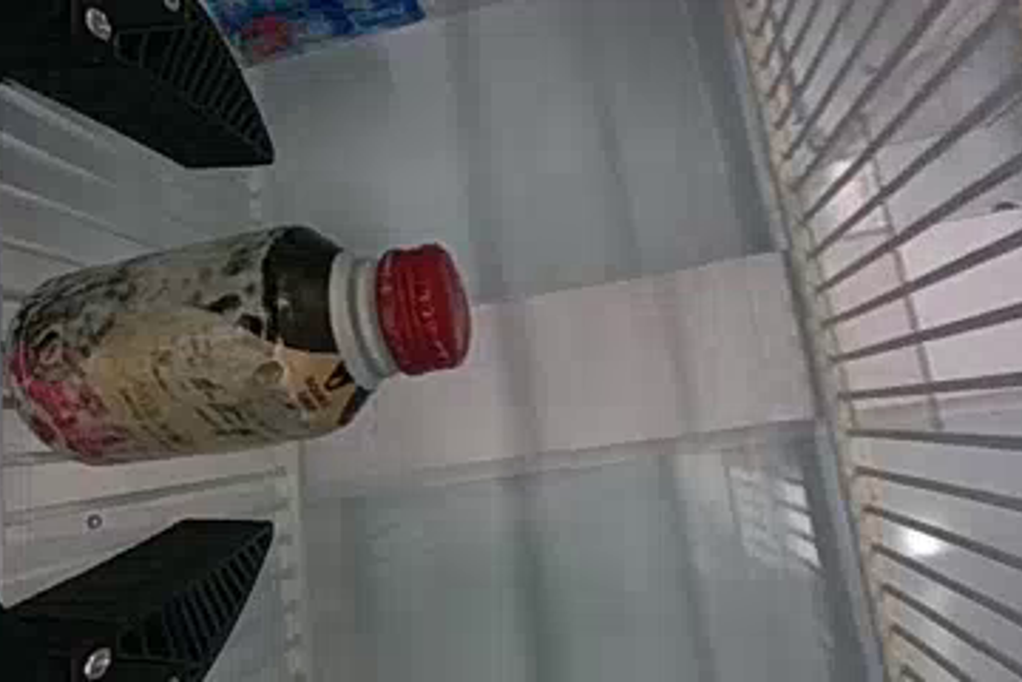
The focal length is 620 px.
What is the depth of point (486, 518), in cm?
33.4
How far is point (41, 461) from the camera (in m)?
0.191
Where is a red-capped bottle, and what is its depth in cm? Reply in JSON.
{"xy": [171, 348], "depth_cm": 17.0}
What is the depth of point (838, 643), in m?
0.297
